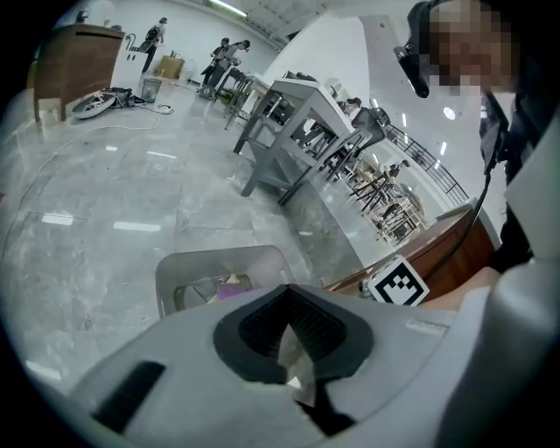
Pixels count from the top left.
How far apart, point to point, are pixel x=341, y=153 and pixel x=388, y=265 in millimetres? Digits only. Answer: 1658
How far apart, point to point, are pixel x=231, y=169 and pixel x=355, y=251 in millimetres? Digits only. Answer: 1076
How far apart, point to point, are pixel x=208, y=176 and pixel x=283, y=258 in millimetres? Digits only. Answer: 738
depth from camera for pixel x=355, y=251
[millimetres] Digits only. Answer: 710
I want the depth gap: how far behind pixel x=208, y=176 is pixel x=341, y=153 in millimetres? Digits only. Answer: 663
Pixel x=388, y=265 is how far from the camera in millimetres? Digits only. Answer: 149
